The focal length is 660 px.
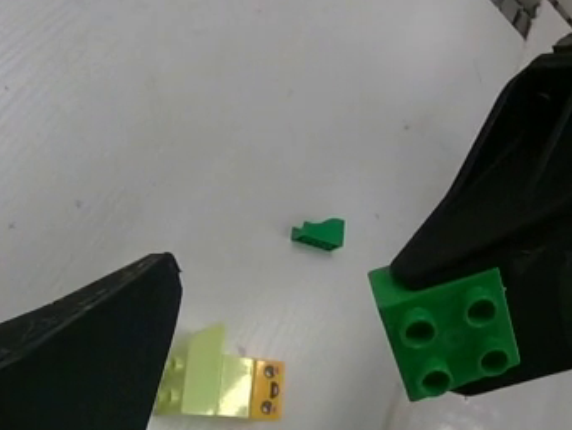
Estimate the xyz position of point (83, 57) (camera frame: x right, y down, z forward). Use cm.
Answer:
(-11.5, -9.1, 39.8)

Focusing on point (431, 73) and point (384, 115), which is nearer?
point (384, 115)

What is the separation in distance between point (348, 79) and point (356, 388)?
0.23 m

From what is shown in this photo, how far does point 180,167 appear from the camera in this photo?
1.349 ft

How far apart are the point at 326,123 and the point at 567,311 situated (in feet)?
1.17

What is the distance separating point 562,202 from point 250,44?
1.147 feet

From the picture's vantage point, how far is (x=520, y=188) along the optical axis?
0.16 m

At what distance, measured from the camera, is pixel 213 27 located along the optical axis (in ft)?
1.49

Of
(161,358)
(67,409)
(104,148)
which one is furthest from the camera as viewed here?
(104,148)

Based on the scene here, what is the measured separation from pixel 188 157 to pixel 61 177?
76 millimetres

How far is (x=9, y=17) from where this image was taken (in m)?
0.38

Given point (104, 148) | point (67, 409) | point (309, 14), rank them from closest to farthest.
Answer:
point (67, 409), point (104, 148), point (309, 14)

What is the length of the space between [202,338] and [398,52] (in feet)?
1.02

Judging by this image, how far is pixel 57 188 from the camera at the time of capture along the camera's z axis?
1.214ft

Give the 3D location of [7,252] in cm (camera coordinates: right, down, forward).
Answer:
(-13.5, 1.8, 34.9)

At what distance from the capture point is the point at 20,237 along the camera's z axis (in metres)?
0.35

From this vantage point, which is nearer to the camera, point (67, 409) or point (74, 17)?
point (67, 409)

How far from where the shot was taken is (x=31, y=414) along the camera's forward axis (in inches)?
3.96

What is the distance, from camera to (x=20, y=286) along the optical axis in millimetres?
348

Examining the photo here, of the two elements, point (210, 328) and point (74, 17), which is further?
point (74, 17)

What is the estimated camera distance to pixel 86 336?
11.6 centimetres

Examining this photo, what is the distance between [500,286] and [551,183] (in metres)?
0.03

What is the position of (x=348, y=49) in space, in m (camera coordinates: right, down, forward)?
(0.050, -0.131, 0.517)
